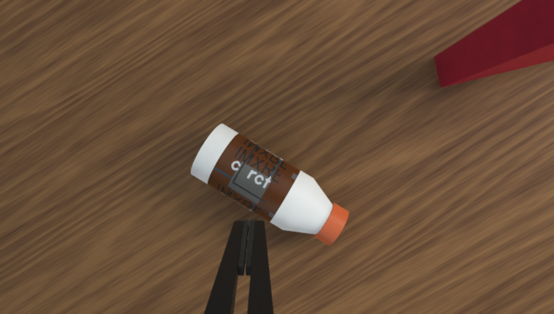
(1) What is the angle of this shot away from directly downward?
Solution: 4°
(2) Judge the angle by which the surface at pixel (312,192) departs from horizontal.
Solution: 49°
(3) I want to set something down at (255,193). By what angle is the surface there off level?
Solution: 18°
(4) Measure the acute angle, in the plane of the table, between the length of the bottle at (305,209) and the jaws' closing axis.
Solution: 31°
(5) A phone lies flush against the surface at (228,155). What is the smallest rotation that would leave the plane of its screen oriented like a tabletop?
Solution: 17°
